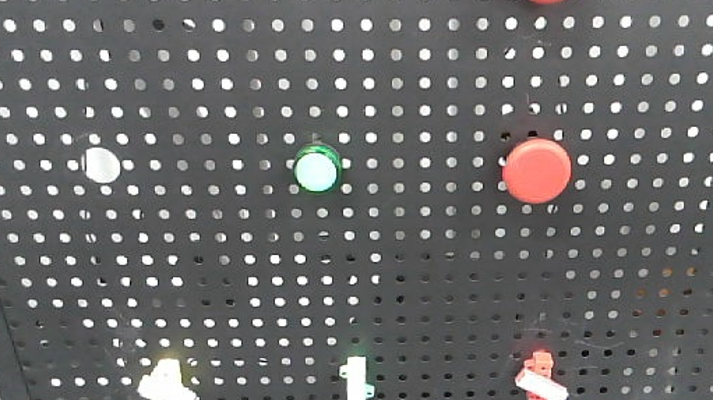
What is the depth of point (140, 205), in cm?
41.7
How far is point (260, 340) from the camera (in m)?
0.459
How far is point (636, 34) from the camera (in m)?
0.383
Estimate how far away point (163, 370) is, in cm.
46.7
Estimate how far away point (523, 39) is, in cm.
38.0
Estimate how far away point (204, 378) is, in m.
0.477
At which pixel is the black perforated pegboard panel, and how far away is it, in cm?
(286, 227), 42.2 cm
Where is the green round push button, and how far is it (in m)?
(317, 167), 0.394 m
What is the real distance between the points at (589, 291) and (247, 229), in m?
0.223
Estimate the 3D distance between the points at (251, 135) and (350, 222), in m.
0.078
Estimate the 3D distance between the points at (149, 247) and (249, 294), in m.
0.067
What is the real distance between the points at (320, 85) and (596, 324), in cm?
23.7
